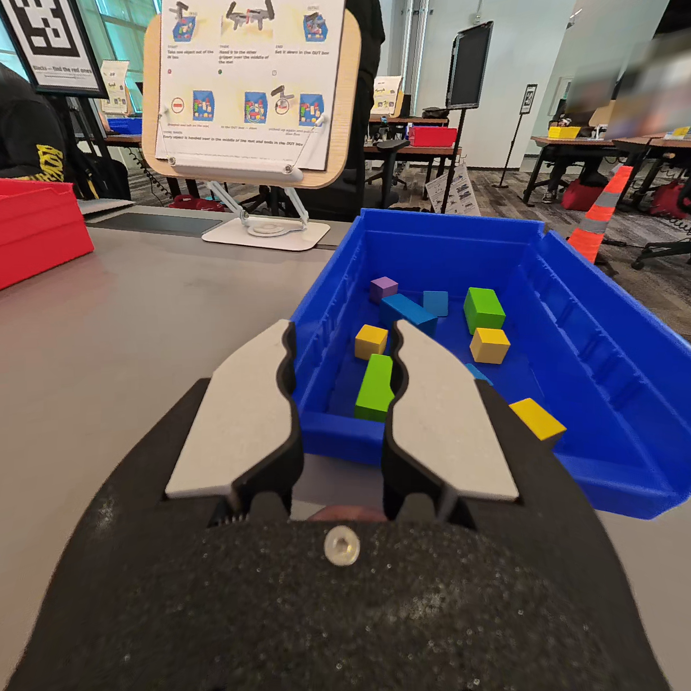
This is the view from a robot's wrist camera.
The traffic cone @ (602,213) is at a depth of 56.0 inches.
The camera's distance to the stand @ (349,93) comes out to 16.2 inches.
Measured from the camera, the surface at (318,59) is 16.2 inches away.
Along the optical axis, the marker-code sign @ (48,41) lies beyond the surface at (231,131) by 15.0 inches.
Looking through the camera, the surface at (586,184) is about 132.1 inches away.
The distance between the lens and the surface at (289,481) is 3.0 inches.
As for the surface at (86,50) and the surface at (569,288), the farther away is the surface at (86,50).
